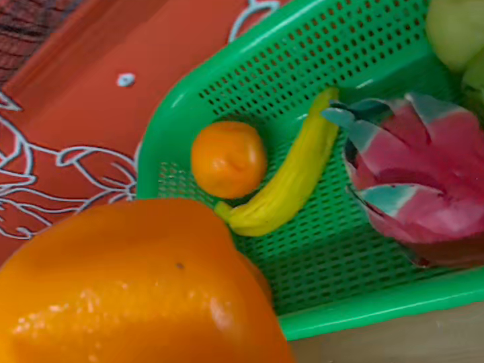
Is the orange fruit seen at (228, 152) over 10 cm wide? No.
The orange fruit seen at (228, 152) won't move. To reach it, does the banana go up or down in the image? Up.
